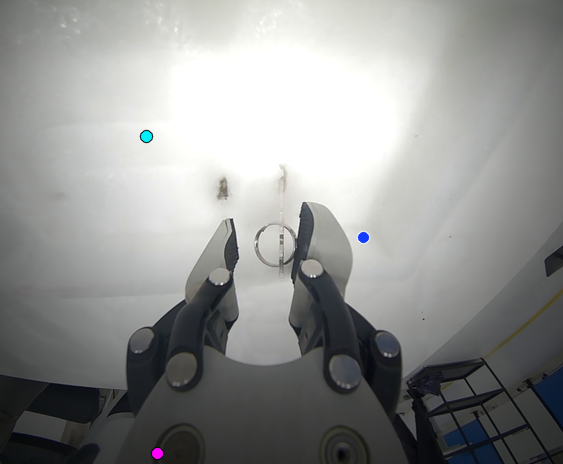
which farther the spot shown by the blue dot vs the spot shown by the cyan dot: The spot shown by the blue dot.
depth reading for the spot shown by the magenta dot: 4.6 cm.
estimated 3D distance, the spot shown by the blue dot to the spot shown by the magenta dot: 18.0 cm.
